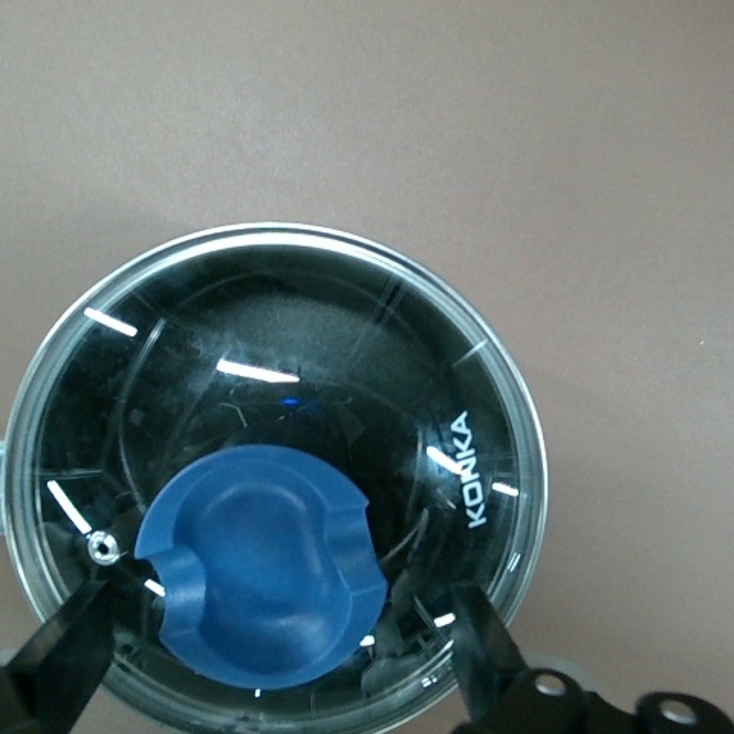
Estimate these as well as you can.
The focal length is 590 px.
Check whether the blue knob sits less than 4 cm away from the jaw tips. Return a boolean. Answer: true
